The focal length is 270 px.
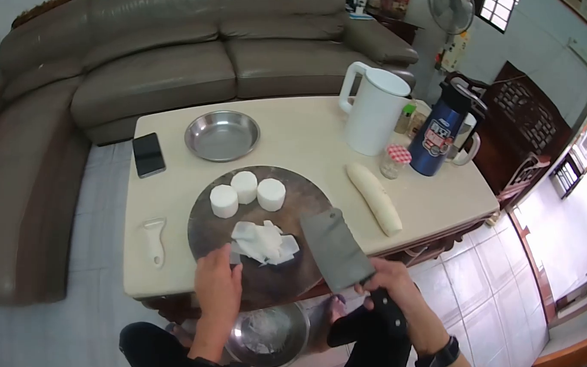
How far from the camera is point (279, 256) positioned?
48.5 centimetres

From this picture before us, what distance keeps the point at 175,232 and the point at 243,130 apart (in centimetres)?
33.8

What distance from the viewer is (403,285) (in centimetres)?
32.7

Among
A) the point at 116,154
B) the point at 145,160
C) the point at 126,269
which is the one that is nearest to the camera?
the point at 126,269

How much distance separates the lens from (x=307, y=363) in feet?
2.498

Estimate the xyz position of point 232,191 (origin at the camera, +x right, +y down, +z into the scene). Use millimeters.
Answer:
(-121, 16, 521)

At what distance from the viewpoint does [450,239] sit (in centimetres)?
101.8

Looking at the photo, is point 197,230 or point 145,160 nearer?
point 197,230

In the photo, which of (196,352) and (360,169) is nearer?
(196,352)

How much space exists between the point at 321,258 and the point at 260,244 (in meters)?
0.123

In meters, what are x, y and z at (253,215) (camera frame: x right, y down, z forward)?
(-0.082, 0.066, 0.542)

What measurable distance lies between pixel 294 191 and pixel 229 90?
33.64 inches

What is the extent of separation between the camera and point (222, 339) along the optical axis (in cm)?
33.1

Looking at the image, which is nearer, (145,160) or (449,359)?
(449,359)

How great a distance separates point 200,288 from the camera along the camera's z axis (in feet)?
1.243

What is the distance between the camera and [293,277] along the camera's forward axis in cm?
47.4

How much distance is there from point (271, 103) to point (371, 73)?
0.374m

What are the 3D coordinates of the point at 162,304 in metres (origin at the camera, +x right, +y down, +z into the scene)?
(-0.372, 0.349, 0.637)

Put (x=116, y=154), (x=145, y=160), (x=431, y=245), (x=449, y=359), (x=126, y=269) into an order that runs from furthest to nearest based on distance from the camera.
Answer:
(x=116, y=154), (x=431, y=245), (x=145, y=160), (x=126, y=269), (x=449, y=359)

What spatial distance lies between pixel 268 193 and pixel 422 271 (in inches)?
39.44

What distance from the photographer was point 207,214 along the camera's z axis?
0.526 metres

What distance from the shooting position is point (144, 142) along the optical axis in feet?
2.215

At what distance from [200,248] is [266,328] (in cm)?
55.0
